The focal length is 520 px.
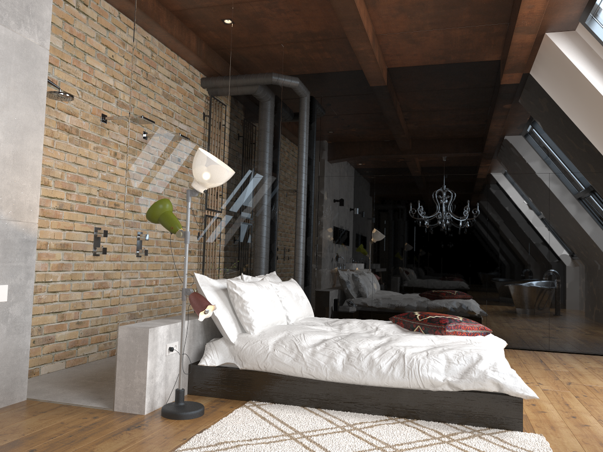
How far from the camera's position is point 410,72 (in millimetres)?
6461

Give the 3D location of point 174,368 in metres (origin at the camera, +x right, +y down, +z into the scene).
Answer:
(-0.81, 0.91, 3.33)

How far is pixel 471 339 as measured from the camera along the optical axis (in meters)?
3.66

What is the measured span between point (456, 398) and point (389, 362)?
429mm

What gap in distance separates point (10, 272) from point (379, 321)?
9.14 ft

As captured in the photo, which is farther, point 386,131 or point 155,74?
point 386,131

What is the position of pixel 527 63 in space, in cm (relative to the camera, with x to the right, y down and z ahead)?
(251, -180, 578)

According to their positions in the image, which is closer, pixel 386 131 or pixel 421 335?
pixel 421 335

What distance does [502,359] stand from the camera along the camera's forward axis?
3260 millimetres

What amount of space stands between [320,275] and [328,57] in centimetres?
267

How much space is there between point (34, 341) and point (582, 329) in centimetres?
539

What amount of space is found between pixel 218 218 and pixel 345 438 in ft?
7.40

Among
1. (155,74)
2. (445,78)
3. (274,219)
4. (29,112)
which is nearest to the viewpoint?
(29,112)

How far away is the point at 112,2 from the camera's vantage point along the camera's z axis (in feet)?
15.1

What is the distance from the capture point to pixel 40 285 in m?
3.91

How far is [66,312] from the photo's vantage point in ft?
13.7

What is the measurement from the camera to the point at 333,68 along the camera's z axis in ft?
21.7

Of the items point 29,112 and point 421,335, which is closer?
point 29,112

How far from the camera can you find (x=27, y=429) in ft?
8.90

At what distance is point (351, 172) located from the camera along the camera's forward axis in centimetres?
658

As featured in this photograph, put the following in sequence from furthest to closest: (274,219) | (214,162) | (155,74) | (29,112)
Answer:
(274,219) > (155,74) > (29,112) > (214,162)

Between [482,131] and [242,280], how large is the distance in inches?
139

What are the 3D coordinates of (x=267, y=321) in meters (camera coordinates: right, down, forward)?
(-0.24, 0.67, 3.70)
